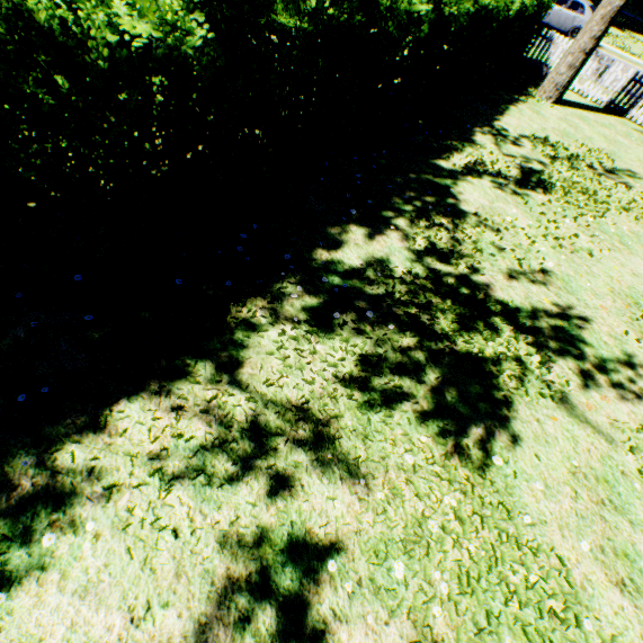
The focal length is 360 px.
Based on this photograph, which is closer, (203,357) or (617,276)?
(203,357)

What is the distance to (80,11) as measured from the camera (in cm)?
241

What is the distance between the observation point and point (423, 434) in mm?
3850

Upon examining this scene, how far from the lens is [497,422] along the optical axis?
4197 mm

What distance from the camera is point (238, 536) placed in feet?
9.35

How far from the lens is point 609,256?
7277mm

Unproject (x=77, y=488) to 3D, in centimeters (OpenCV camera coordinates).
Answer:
(-190, 129, 273)

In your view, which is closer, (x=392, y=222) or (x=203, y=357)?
(x=203, y=357)

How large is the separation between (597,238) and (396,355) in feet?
20.1

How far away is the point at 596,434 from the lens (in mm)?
4503

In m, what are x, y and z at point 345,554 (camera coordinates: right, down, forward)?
(0.19, 1.92, 2.99)

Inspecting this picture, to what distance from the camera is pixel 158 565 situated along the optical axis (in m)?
2.60

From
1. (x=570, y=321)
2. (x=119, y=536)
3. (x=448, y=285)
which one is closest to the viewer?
(x=119, y=536)

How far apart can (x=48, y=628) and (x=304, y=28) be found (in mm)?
5909

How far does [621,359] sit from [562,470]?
8.15 feet

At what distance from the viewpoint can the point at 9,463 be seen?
2.70 metres

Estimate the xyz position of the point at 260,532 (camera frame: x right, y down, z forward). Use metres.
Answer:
(-0.50, 1.71, 2.91)

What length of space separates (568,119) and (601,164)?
2846 millimetres

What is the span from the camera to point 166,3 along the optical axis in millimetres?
2854

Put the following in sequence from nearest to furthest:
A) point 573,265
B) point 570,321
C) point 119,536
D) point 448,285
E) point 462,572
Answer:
point 119,536 < point 462,572 < point 448,285 < point 570,321 < point 573,265

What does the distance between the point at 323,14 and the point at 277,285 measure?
11.0ft

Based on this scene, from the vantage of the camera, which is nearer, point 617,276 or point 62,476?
point 62,476

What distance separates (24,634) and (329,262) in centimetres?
442
